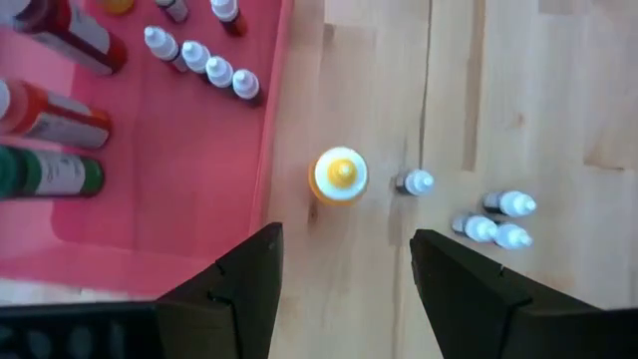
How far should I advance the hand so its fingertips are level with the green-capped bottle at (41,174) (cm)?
9 cm.
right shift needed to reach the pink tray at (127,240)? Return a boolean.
False
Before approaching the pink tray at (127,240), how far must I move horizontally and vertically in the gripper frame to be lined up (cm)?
17 cm left; 8 cm down.
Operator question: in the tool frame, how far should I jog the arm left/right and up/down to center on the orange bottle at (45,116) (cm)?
18 cm left; 3 cm up.
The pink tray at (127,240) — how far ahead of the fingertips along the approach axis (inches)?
5 in.
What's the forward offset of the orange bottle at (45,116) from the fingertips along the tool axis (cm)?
10 cm.
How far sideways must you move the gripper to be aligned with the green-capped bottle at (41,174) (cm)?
19 cm left.
